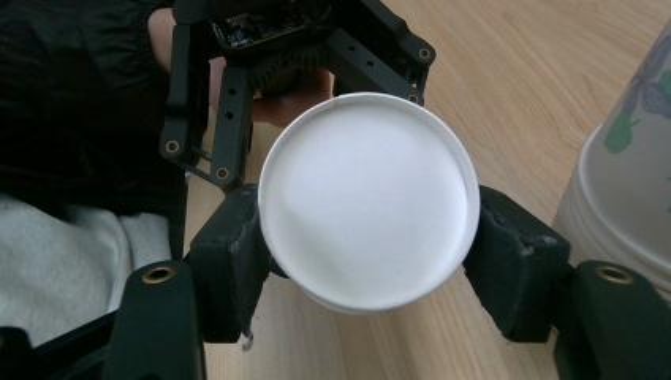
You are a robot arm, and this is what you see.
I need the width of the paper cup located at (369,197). 54 mm
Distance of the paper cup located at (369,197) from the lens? 85 mm
